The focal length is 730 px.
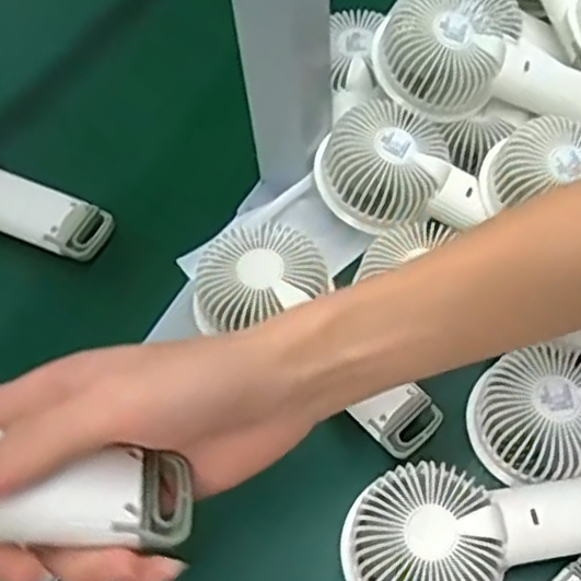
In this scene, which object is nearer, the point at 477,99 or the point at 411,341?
the point at 411,341

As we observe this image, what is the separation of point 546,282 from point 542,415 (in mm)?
89

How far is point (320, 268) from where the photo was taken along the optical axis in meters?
0.463

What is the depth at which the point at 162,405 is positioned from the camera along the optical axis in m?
0.264

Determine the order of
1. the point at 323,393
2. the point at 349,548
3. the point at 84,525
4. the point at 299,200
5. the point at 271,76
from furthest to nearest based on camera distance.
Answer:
the point at 299,200, the point at 271,76, the point at 349,548, the point at 323,393, the point at 84,525

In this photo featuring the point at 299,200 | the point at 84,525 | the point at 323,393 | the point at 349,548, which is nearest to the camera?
the point at 84,525

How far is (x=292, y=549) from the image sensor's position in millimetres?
507

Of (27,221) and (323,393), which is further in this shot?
(27,221)

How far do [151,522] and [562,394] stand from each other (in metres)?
0.239

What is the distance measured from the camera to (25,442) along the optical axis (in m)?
0.255

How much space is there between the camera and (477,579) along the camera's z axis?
14.31 inches

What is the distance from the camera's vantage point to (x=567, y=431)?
0.391 metres

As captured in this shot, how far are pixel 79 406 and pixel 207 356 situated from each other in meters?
0.047

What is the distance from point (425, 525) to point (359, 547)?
0.038 metres

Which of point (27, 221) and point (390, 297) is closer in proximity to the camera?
point (390, 297)

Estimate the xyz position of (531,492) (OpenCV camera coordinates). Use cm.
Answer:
(13.3, 11.2, 38.5)

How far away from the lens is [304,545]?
1.678 ft

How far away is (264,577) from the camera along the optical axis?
0.488 metres

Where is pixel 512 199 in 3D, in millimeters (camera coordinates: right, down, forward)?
(140, -57, 446)

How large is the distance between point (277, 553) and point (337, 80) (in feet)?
1.124

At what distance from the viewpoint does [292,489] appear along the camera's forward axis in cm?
53.3

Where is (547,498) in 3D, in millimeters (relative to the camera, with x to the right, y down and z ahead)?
(141, 114, 381)
